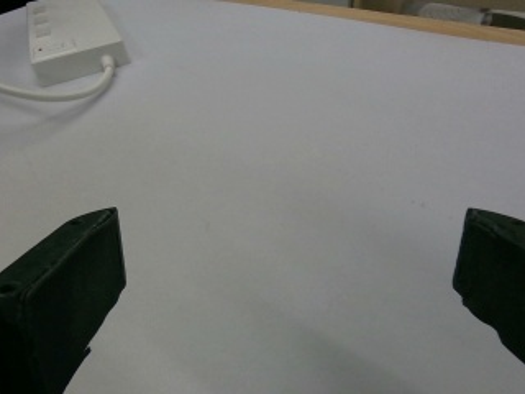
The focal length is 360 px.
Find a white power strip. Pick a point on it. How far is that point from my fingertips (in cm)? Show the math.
Where the fingertips would meet: at (283, 217), depth: about 11.2 cm
White power strip: at (73, 35), depth: about 35.9 cm
Ahead = object depth - fingertip depth = 35.9 - 11.2 = 24.7 cm
Right of the fingertips: about -19.4 cm
Down from the fingertips: about -17.0 cm
Total distance = sqrt(ahead^2 + right^2 + down^2) = sqrt(24.7^2 + (-19.4)^2 + (-17.0)^2) = 35.7 cm
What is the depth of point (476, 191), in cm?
19.7
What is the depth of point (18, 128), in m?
0.286
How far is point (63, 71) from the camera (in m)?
0.335
